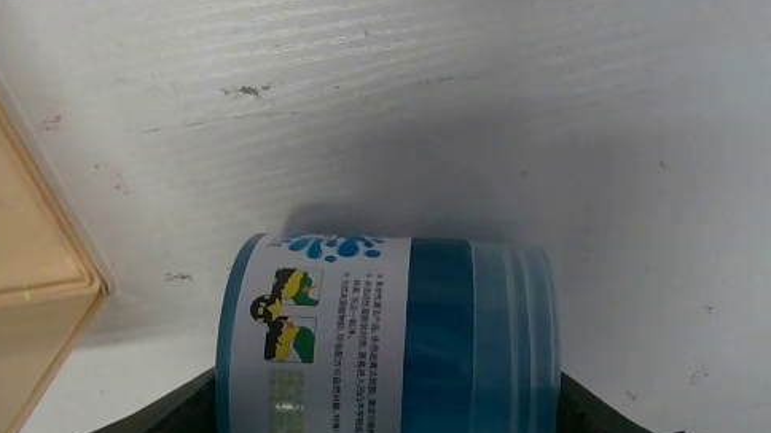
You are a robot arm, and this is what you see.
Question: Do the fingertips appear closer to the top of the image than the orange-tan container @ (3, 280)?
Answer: no

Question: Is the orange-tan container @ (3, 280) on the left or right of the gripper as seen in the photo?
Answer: left

